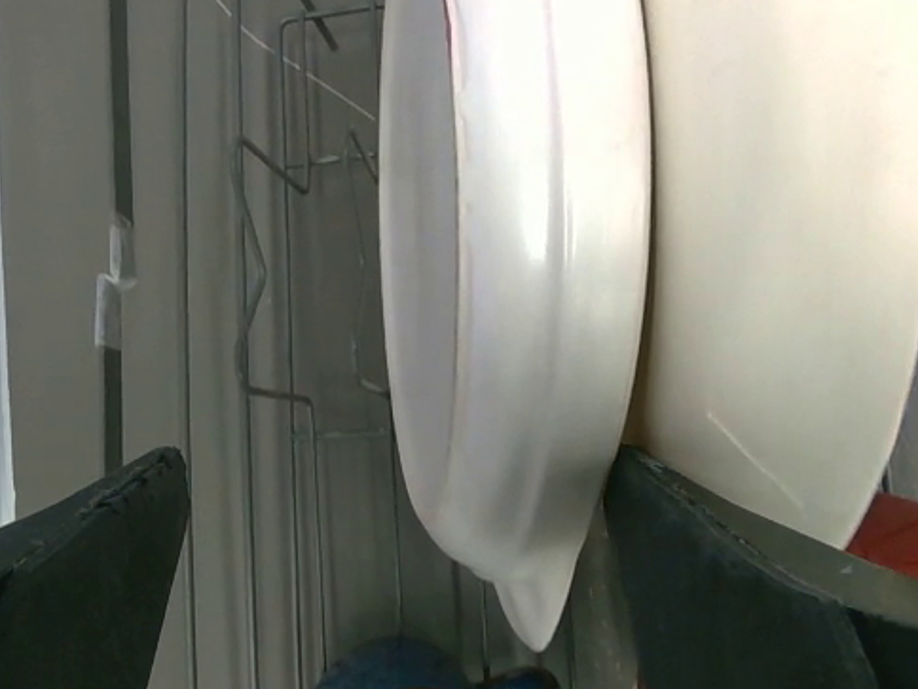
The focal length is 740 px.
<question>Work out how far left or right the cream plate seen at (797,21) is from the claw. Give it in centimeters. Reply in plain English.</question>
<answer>For the fingers to line up with the cream plate seen at (797,21), the hand should shift 5.3 cm right.</answer>
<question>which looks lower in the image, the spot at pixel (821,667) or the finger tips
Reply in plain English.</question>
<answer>In the image, the spot at pixel (821,667) appears lower than the finger tips.</answer>
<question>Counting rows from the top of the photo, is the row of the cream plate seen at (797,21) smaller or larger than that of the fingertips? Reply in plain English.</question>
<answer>The row number is smaller for the cream plate seen at (797,21).</answer>
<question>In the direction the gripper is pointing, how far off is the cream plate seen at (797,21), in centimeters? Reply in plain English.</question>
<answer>In the pointing direction, the distance still to close between the jaws and the cream plate seen at (797,21) is 1.5 cm.</answer>
